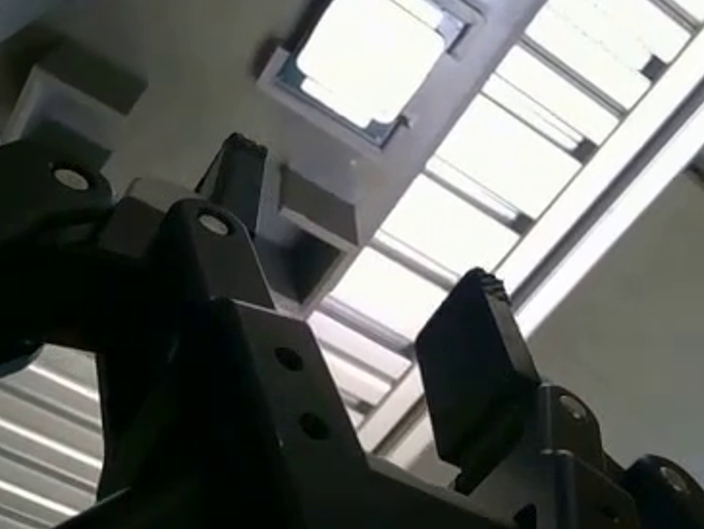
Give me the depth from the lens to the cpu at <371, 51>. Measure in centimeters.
26.7 cm
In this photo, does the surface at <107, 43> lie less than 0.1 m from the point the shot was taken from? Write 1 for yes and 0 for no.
0
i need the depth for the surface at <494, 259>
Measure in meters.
0.337 m
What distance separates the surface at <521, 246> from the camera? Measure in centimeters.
33.4 cm
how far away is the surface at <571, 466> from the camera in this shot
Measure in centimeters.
9.6 cm
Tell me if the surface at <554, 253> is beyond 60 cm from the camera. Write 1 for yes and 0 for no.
0
